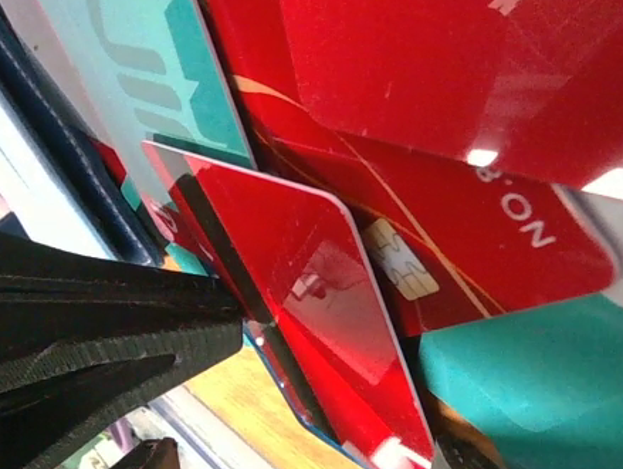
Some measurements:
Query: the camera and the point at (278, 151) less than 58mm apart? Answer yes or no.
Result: No
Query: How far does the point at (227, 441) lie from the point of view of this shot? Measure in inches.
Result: 11.1in
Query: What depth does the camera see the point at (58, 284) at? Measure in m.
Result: 0.108m
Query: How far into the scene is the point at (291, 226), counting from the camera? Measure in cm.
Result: 8.2cm
